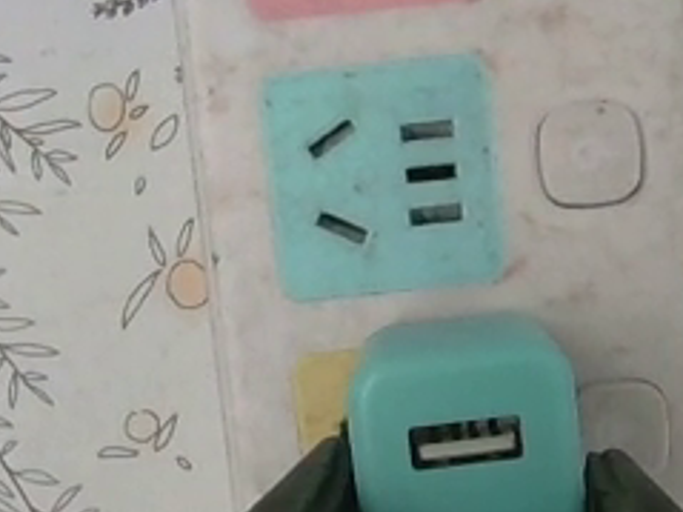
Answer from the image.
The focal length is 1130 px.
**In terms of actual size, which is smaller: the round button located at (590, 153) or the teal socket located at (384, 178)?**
The round button

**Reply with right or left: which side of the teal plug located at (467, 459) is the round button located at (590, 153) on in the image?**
Right

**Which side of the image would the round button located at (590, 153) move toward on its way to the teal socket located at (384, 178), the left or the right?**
Left

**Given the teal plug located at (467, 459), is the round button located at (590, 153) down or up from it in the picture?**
Up

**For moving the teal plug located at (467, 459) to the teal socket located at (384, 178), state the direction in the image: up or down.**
Up

